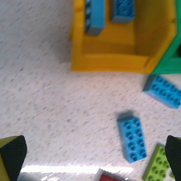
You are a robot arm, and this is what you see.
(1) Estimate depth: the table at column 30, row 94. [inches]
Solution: I'd estimate 8.1 inches.
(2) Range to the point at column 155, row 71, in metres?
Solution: I'd say 0.213 metres.
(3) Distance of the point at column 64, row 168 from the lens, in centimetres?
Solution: Roughly 21.2 centimetres.
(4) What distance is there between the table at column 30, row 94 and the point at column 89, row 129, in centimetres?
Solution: 9.9 centimetres
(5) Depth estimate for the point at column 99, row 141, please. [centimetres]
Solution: The point at column 99, row 141 sits about 22.6 centimetres away.
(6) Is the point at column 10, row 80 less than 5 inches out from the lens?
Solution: nope
